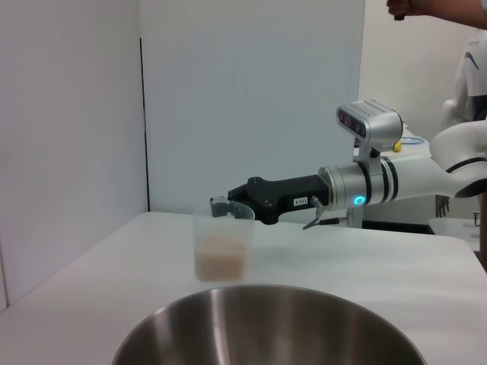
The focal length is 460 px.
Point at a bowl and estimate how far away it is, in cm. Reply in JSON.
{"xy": [242, 325], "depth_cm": 40.2}
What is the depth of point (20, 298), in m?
0.589
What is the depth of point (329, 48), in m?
0.771
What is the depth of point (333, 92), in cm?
78.8
